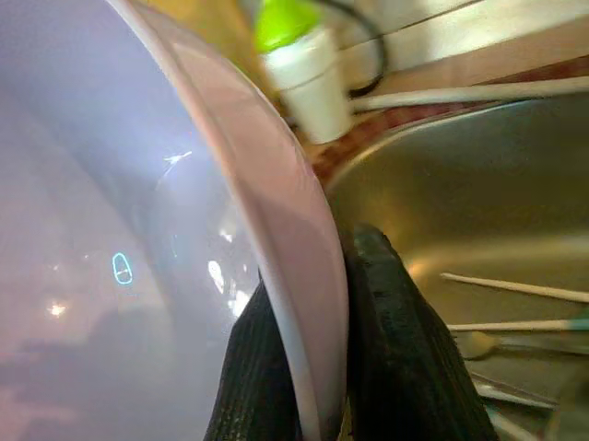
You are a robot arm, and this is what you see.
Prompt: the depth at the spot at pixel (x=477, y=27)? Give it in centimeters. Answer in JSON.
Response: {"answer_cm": 29.2}

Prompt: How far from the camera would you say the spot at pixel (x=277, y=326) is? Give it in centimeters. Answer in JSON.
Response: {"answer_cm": 6.1}

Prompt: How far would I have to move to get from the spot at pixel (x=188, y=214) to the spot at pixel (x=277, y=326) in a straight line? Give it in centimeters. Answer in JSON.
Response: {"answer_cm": 8.0}

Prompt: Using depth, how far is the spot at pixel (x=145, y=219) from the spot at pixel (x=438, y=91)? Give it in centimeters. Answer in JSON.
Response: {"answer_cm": 22.6}

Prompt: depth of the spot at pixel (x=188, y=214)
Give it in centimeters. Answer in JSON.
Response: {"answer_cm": 13.0}

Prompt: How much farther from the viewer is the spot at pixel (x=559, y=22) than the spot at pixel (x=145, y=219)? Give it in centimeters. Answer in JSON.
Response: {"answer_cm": 13.6}

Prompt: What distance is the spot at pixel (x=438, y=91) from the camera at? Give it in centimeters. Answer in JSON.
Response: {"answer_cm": 26.8}

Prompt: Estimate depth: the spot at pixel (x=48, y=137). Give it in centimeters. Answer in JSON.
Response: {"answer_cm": 12.2}

